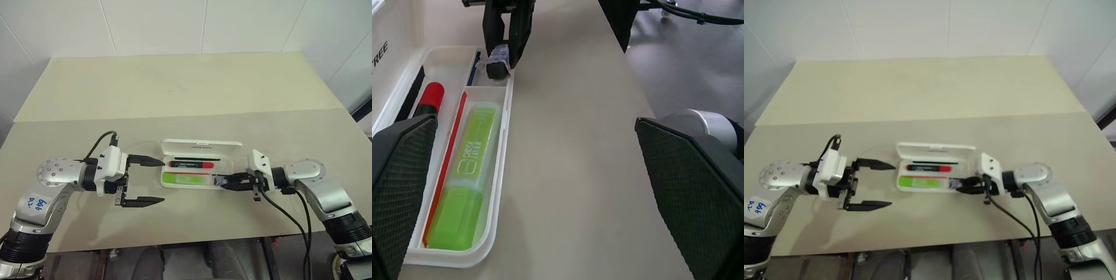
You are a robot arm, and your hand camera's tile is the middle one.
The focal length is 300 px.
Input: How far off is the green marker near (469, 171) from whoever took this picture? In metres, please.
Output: 0.196
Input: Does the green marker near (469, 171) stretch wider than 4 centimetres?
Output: Nope.
